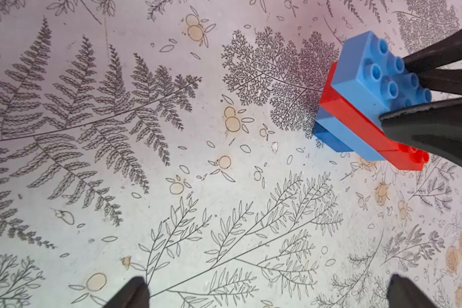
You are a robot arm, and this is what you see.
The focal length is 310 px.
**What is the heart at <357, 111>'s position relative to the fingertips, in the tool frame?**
Right: 51 mm, up: 2 mm and forward: 107 mm

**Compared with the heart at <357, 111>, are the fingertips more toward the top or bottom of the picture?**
Bottom

